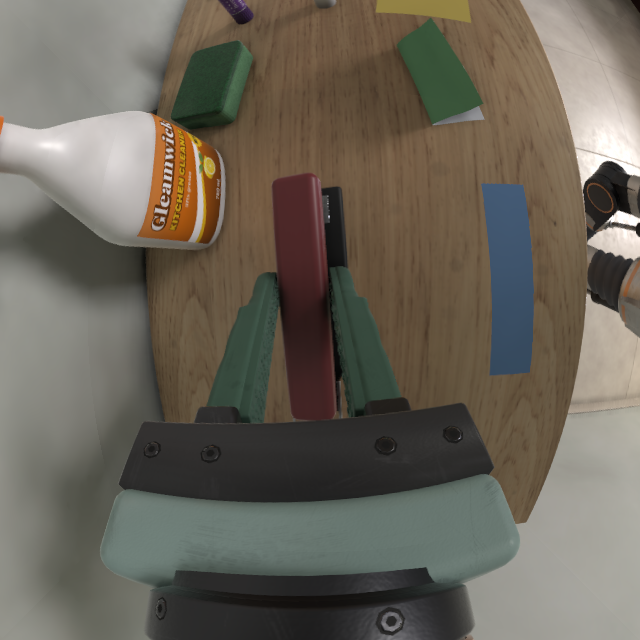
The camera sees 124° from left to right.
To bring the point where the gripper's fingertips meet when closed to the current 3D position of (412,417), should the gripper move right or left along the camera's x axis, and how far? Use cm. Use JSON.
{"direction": "right", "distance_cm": 3.0}

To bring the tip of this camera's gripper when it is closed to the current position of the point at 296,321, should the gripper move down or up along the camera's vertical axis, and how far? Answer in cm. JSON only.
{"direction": "down", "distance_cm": 2.2}

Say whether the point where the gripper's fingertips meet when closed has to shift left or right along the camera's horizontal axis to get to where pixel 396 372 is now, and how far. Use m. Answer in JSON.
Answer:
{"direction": "right", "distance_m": 0.073}

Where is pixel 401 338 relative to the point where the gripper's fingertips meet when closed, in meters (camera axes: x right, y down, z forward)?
(0.076, 0.036, 0.068)

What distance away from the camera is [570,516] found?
1.325 ft

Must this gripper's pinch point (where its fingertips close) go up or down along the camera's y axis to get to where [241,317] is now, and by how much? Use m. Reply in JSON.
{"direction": "down", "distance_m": 0.020}

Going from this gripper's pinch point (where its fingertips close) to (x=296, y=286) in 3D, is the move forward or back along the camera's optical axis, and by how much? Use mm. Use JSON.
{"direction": "back", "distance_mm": 19}

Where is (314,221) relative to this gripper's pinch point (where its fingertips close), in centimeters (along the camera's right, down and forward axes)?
(0.6, -2.8, -2.6)

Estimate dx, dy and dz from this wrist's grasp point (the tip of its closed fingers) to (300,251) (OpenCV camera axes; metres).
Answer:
(-0.001, -0.013, -0.022)

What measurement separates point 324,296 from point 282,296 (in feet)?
0.07

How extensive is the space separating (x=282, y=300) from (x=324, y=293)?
0.87 inches

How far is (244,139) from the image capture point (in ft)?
0.79

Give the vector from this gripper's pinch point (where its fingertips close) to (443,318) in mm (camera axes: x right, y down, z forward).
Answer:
(108, 20, 57)

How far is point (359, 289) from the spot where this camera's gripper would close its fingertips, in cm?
8.2

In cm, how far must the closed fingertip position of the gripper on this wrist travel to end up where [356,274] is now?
8.1

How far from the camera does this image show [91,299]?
225 mm

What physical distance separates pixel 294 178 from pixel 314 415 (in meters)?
0.13

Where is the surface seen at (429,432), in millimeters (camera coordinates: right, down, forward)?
(24, 24, 57)

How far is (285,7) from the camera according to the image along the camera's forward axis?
0.664 feet

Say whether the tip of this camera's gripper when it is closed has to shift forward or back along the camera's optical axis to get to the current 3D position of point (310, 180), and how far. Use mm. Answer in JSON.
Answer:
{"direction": "back", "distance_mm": 29}
